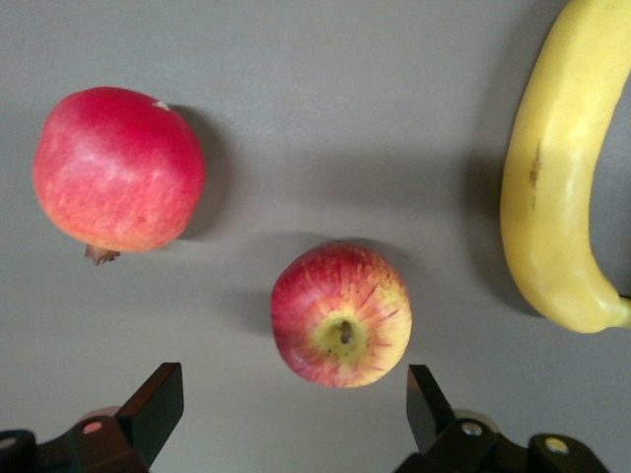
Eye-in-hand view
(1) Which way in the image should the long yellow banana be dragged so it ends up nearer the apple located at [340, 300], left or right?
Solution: left
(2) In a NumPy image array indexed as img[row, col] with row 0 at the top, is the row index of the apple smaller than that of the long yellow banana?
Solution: no
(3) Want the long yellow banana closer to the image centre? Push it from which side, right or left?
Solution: right
